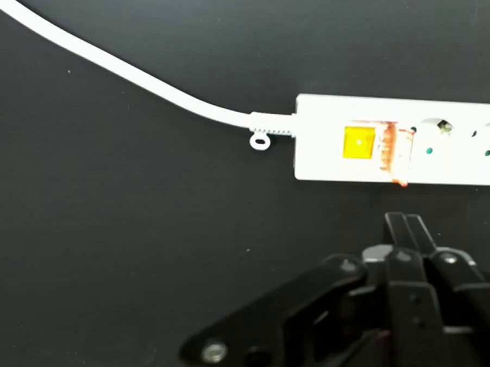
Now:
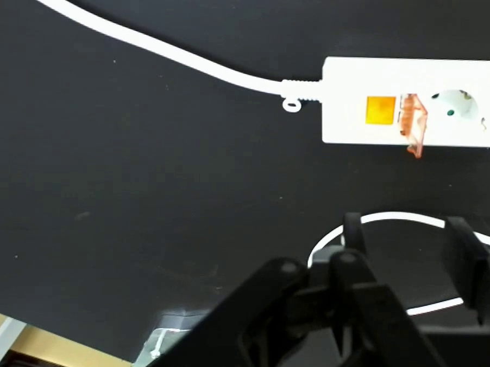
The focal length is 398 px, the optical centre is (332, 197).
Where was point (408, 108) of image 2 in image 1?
[388, 140]
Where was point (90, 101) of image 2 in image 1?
[20, 133]
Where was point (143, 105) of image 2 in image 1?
[85, 140]
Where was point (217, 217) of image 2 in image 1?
[159, 286]
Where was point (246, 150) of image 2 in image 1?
[204, 197]
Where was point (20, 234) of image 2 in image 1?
out of view
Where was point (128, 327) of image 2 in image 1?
out of view
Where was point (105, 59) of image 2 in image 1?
[48, 84]
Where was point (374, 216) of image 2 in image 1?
hidden
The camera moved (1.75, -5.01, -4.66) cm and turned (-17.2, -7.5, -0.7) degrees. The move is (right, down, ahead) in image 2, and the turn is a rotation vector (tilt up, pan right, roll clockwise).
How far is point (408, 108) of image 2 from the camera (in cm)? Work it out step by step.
In image 1: (388, 140)
Lens distortion: small
With the camera's turn undone = (388, 140) rotated by (17.2, 7.5, 0.7) degrees = (453, 6)
Parallax in y = 6 − 108 = -102 px
Pixels from centre = 6 − 197 = -191 px
Depth = (focal length × move down − pixels from centre × move ahead) / parallax = (398 × (-5.01) − (-191) × (-4.66)) / (-102) = (-1993.98 − 890.06) / (-102) = -2884.04 / (-102) = 28.3 cm
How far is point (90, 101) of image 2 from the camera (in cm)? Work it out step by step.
In image 1: (20, 133)
Lens distortion: small
With the camera's turn undone = (20, 133) rotated by (17.2, 7.5, 0.7) degrees = (74, 9)
Parallax in y = 9 − 101 = -92 px
Pixels from centre = 9 − 197 = -188 px
Depth = (focal length × move down − pixels from centre × move ahead) / parallax = (398 × (-5.01) − (-188) × (-4.66)) / (-92) = (-1993.98 − 876.08) / (-92) = -2870.06 / (-92) = 31.2 cm
